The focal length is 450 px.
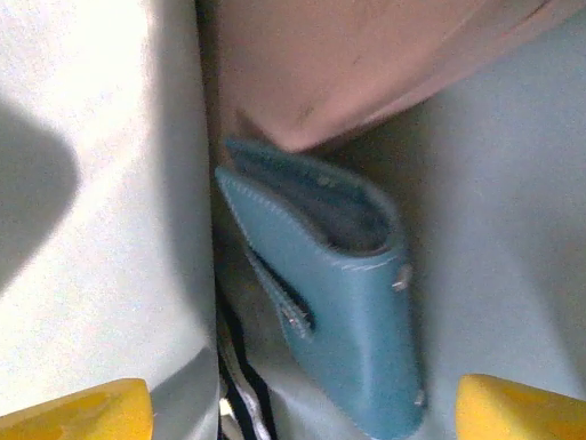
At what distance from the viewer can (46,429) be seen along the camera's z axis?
0.069m

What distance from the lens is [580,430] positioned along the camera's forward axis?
6.9 centimetres

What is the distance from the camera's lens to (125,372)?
170 mm

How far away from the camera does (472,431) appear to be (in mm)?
84

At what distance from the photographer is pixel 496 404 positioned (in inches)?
2.97

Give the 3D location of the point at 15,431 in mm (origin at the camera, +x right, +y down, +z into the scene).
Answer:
(-44, 33, 69)

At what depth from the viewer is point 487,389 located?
0.263ft

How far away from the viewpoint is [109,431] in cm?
7.3

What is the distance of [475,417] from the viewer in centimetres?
8.2

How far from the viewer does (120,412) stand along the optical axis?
7.7 centimetres
